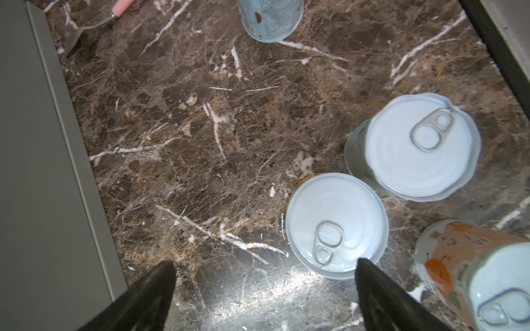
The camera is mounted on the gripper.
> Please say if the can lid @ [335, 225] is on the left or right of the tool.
right
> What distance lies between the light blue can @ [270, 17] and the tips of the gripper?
approximately 0.212 m
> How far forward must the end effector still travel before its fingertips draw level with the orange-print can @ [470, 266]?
approximately 0.024 m
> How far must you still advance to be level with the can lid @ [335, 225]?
approximately 0.045 m
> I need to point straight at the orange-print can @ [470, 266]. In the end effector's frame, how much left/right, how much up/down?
right 0.149 m; down 0.034 m
